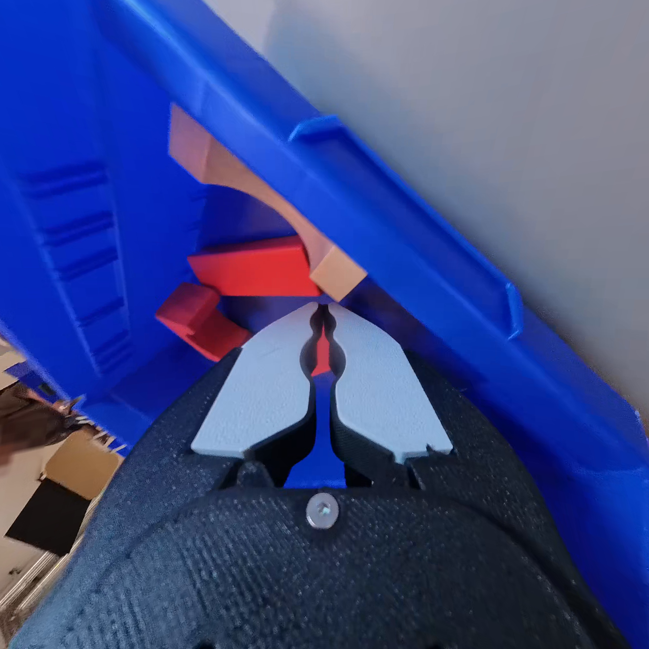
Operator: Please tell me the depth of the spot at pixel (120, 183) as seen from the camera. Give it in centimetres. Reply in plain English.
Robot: The camera is 10.7 cm from the spot at pixel (120, 183).
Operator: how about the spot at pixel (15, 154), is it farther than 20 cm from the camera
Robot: nope
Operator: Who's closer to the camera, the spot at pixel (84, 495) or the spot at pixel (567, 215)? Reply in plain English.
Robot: The spot at pixel (567, 215) is closest.
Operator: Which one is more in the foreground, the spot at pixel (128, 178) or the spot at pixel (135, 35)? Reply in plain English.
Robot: Looks like the spot at pixel (135, 35).
